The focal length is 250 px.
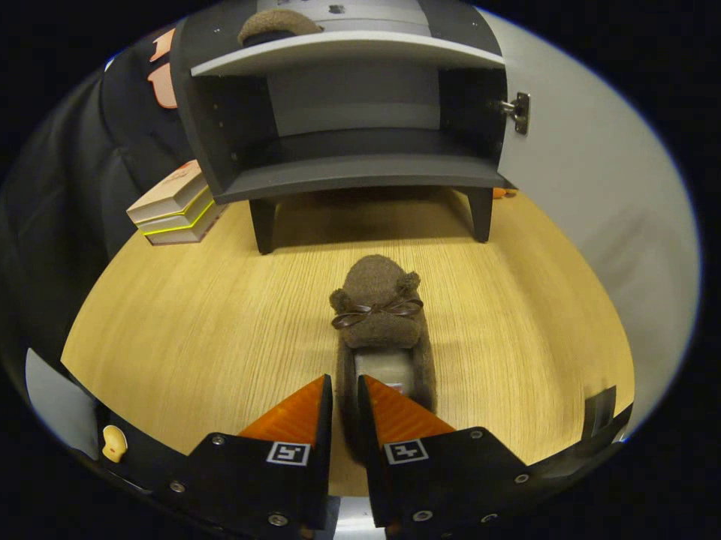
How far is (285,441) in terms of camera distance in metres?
0.070

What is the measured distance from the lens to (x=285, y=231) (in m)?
0.376

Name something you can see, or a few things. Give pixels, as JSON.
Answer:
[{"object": "ribbon bow", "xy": [402, 311]}]

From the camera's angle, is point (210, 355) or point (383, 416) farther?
point (210, 355)

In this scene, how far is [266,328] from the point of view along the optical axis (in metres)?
0.251

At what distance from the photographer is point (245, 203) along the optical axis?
464 mm

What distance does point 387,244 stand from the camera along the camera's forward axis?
0.331 meters

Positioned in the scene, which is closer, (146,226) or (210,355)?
(210,355)

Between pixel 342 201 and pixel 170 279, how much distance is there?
337 millimetres

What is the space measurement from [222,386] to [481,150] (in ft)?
1.633

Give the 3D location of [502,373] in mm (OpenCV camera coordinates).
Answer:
(137, 109, 185)

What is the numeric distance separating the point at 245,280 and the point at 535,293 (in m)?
0.372

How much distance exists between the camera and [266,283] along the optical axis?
0.987 feet

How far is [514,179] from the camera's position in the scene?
22.2cm

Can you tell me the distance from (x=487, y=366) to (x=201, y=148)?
14.75 inches

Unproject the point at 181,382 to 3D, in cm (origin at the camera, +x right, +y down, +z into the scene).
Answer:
(-20.4, 14.9, 19.9)

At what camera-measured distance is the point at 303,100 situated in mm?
391
